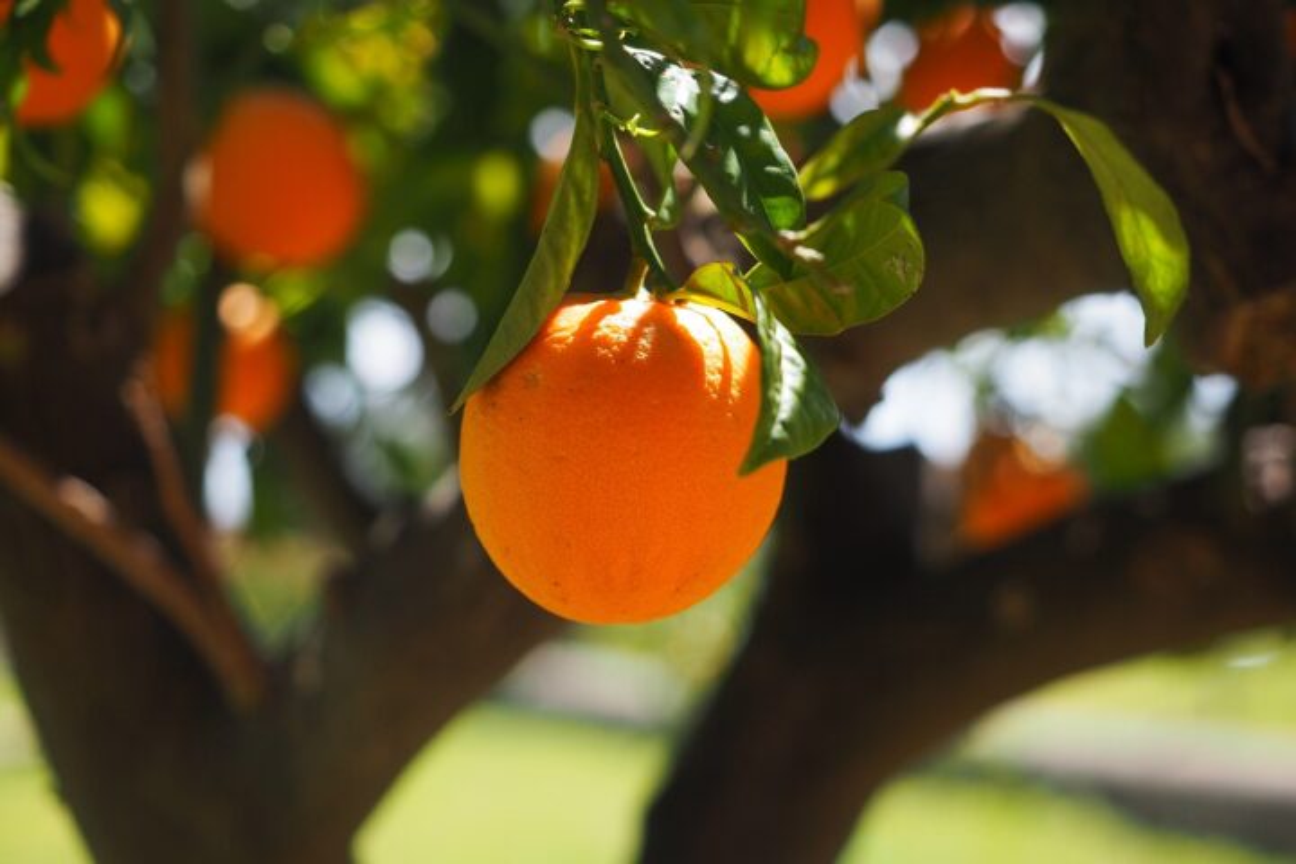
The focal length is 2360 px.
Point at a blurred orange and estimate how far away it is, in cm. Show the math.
Location: (278, 182)
Edges: (256, 90), (299, 265)
Size in pixels = √((299 - 256)² + (265 - 90)²) = 180 px
Actual size ≈ 7.8 cm
Distance from the camera = focal length × actual size / size in pixels = 2360 × 7.8 / 180 = 102.3 cm
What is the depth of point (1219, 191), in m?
0.693
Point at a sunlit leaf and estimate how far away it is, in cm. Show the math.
Location: (549, 249)
Edges: (456, 407), (585, 72)
Size in pixels = √((585 - 456)² + (407 - 72)²) = 359 px
Actual size ≈ 8.4 cm
Distance from the camera = focal length × actual size / size in pixels = 2360 × 8.4 / 359 = 55.2 cm
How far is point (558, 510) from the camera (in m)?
0.560
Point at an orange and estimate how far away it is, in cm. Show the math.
Location: (621, 459)
Edges: (553, 611), (686, 305)
Size in pixels = √((686 - 553)² + (611 - 305)²) = 334 px
Actual size ≈ 7.9 cm
Distance from the camera = focal length × actual size / size in pixels = 2360 × 7.9 / 334 = 55.8 cm
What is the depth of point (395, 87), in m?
1.197
